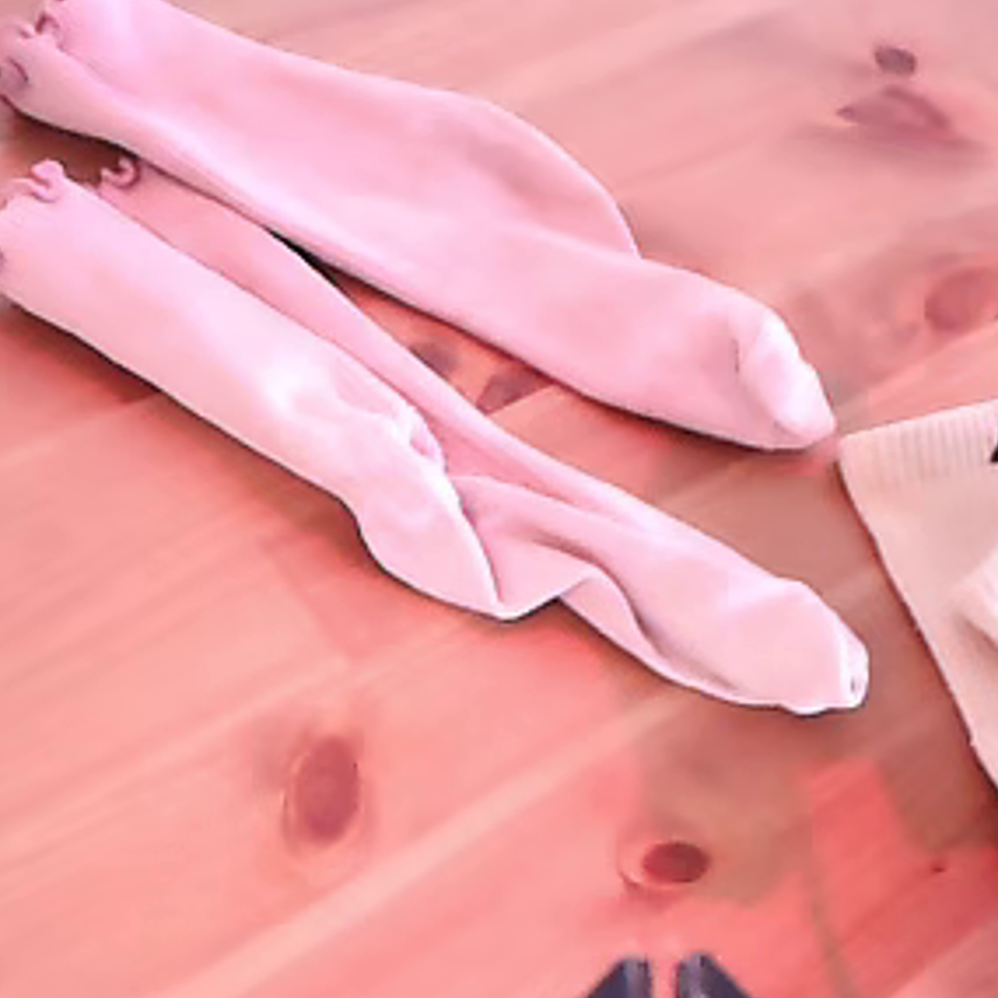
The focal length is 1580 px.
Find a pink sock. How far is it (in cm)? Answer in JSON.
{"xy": [474, 520], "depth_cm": 39.5}
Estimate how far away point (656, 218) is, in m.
0.48
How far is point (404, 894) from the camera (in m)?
0.36
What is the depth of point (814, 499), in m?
0.44
